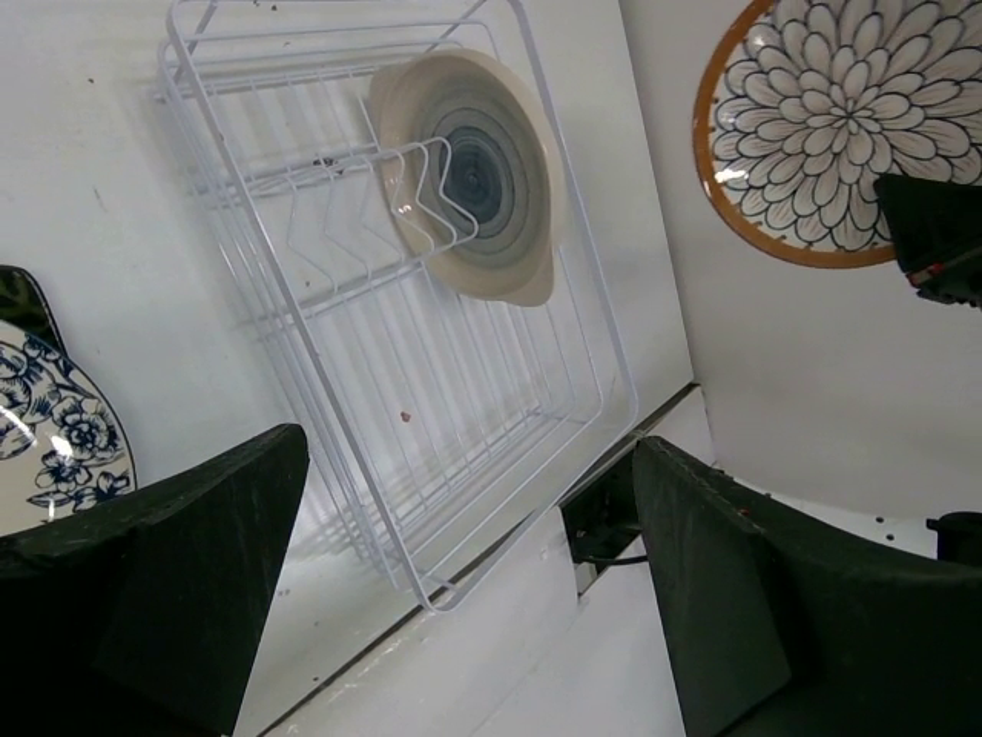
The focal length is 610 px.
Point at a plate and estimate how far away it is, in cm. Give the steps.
Position in the image: (471, 168)
Edge pixels: (450, 51), (496, 300)
Size in pixels = sqrt((496 - 450)^2 + (300 - 51)^2) = 253 px
True size ≈ 18.4 cm
Distance from the camera = focal length * true size / size in pixels = 610 * 18.4 / 253 = 44.4 cm
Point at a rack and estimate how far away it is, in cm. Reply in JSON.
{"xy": [438, 399], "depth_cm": 56.8}
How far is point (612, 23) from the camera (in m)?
0.82
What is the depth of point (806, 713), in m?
0.07
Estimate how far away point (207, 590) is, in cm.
9.9
